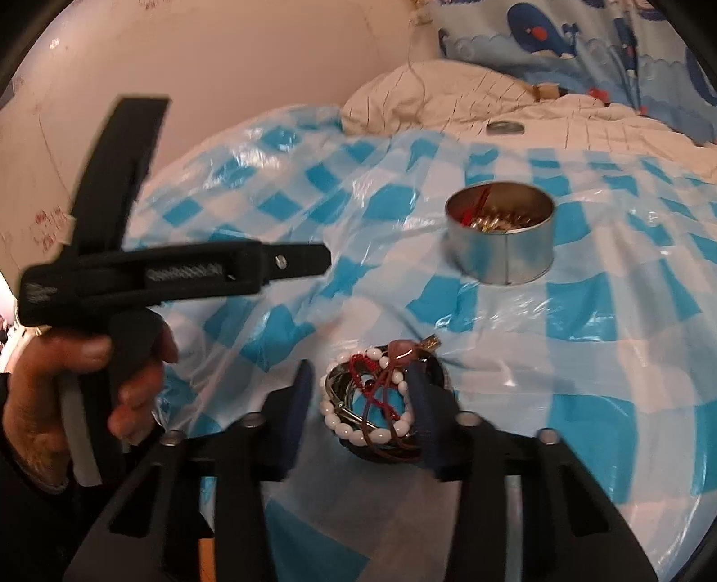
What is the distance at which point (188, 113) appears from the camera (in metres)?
0.542

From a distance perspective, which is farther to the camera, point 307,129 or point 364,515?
point 307,129

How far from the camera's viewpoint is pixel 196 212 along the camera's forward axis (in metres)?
0.350

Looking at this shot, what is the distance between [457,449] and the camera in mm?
68

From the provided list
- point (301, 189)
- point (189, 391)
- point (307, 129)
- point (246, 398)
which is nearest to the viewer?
point (246, 398)

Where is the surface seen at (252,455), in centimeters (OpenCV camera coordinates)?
(-2.9, 4.5, 6.3)

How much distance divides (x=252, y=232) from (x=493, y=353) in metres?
0.324

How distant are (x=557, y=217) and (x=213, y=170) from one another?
488 mm

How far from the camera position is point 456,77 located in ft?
2.392

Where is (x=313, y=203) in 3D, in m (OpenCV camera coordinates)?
(-0.072, -0.139, 0.424)

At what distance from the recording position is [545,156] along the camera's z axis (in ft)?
1.164

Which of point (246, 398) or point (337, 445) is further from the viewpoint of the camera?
point (246, 398)

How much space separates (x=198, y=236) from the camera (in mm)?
330

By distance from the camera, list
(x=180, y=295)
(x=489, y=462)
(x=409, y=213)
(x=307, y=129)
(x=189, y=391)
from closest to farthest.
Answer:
(x=489, y=462)
(x=180, y=295)
(x=189, y=391)
(x=409, y=213)
(x=307, y=129)

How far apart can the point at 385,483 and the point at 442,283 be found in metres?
0.160

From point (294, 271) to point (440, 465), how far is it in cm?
10.6

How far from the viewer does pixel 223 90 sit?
1.923 feet

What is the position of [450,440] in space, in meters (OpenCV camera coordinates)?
(0.028, 0.045, 0.072)

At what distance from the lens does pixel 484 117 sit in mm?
636

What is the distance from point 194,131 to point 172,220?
45.6cm

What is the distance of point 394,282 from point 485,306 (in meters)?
0.081

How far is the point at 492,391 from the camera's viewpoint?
0.435 feet

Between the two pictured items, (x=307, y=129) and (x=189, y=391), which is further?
(x=307, y=129)
